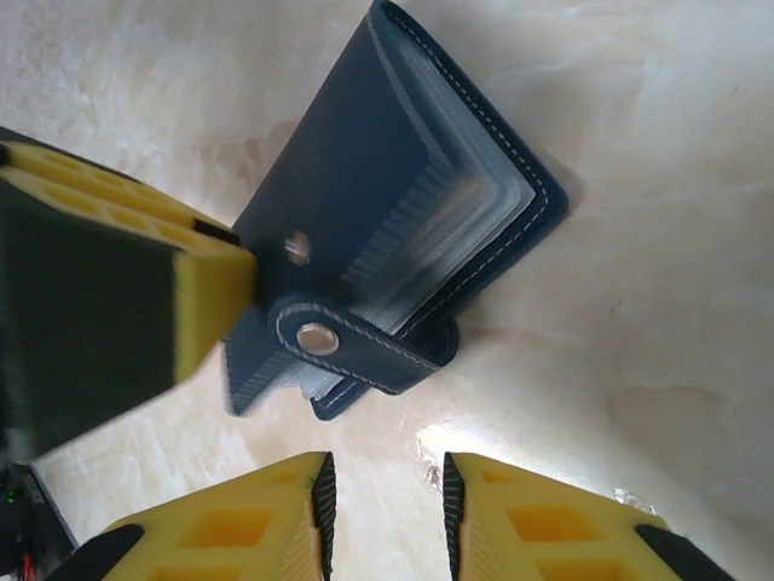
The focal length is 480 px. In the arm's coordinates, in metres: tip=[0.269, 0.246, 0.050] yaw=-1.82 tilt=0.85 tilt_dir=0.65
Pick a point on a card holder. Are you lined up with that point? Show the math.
Card holder: pixel (399, 182)
Spot straight below the gripper: (490, 435)
Offset right in the image ≈ 0.000 m
Offset up in the image ≈ 0.059 m
Image right, in the arm's axes = (cos(yaw), sin(yaw)) = (cos(-1.82), sin(-1.82)) = (-0.247, -0.969)
Image up, in the arm's axes = (-sin(yaw), cos(yaw)) = (0.969, -0.247)
Move = offset right · image right + offset up · image up = 0.000 · (-0.247, -0.969) + 0.059 · (0.969, -0.247) = (0.057, -0.015) m
Goal = tip + move = (0.269, 0.246) + (0.057, -0.015) = (0.326, 0.231) m
Distance to move = √(0.057² + (-0.015)²) = 0.059 m
Lined up (within 0.02 m)? 0.059 ≥ 0.02, so no
